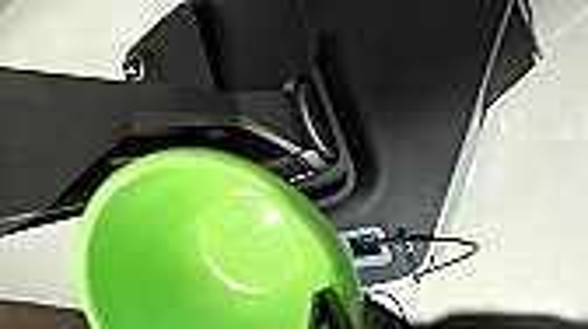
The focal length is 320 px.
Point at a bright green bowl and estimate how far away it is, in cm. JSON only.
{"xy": [211, 250], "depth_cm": 17.5}
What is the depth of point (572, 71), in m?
0.550
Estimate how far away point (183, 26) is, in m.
0.573
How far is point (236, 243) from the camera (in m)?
0.172
